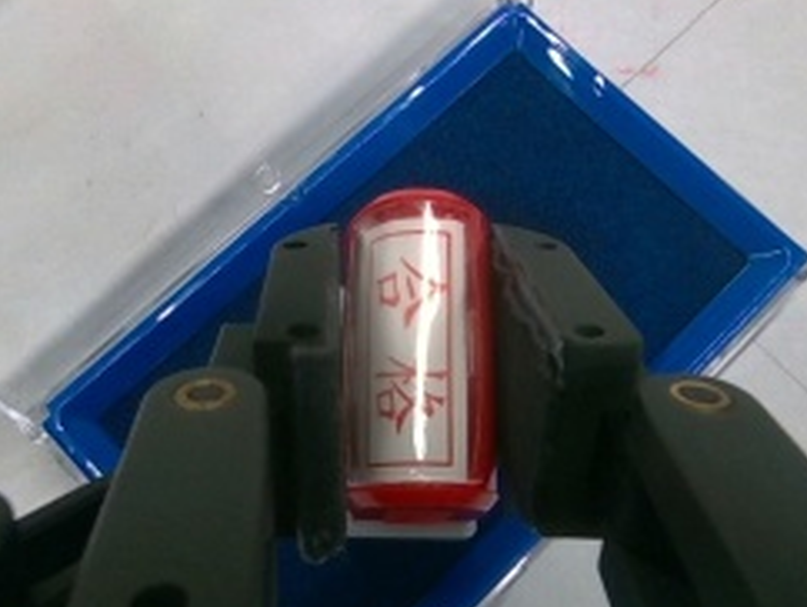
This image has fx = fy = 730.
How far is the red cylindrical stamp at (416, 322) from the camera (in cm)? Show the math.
Actual size ≈ 4.8 cm
Edges: (414, 191), (421, 521)
Size in pixels = √((421 - 414)² + (521 - 191)²) = 330 px
Depth = focal length · actual size / size in pixels = 730 · 4.8 / 330 = 10.6 cm
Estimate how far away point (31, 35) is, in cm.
17.3
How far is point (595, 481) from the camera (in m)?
0.09
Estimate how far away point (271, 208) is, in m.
0.15
